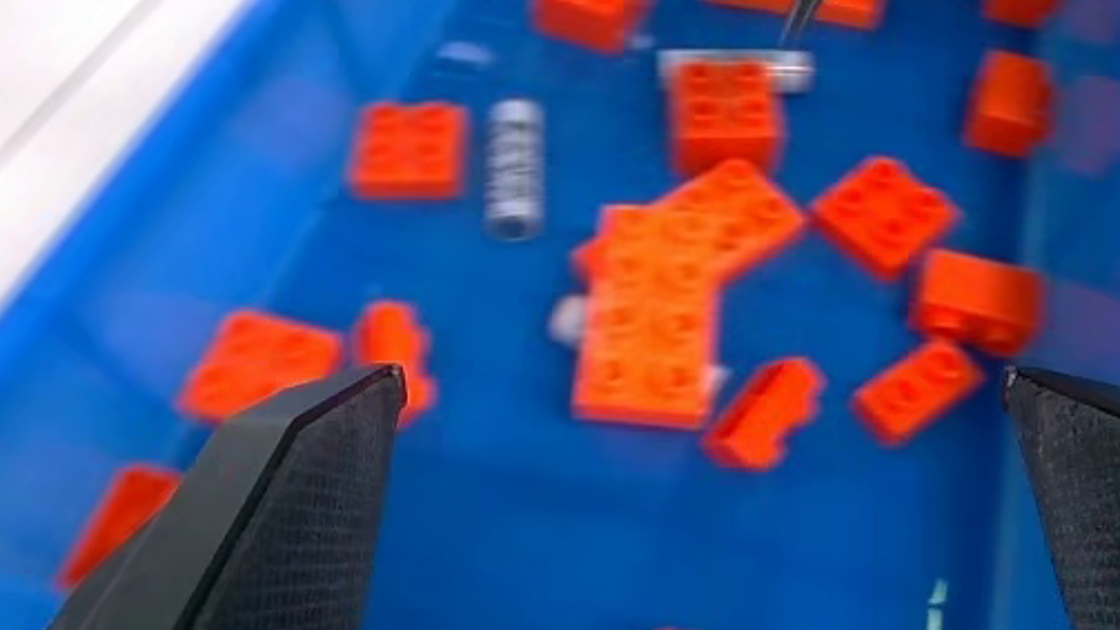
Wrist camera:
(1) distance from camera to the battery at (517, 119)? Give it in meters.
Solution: Roughly 0.27 m
